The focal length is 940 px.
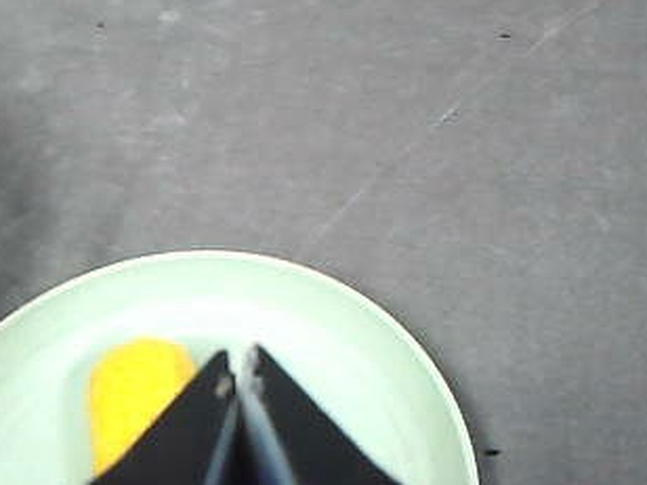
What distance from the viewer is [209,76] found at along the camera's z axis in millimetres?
497

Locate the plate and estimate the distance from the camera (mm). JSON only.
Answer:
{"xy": [393, 395], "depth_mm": 351}

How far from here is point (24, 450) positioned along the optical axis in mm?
350

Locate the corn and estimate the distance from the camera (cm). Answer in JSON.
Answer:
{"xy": [133, 395], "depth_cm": 32.3}

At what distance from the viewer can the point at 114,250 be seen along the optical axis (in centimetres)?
42.1

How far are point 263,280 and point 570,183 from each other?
5.93 inches

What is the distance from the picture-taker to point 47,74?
19.90 inches

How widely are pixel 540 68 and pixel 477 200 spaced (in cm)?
9.9

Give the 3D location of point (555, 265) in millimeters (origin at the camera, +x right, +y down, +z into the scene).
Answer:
(96, 9, 405)

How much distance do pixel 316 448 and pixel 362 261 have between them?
1.021 ft

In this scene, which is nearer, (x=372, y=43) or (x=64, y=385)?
(x=64, y=385)

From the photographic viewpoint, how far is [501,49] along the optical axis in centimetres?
50.0

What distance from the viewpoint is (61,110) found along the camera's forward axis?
48.5cm

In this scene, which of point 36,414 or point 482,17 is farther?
point 482,17

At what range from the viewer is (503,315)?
389 mm

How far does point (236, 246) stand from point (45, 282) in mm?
86

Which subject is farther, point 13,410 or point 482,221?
point 482,221

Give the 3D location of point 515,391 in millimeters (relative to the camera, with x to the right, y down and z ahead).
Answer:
(71, 56, 366)

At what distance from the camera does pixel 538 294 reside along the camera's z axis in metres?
0.395
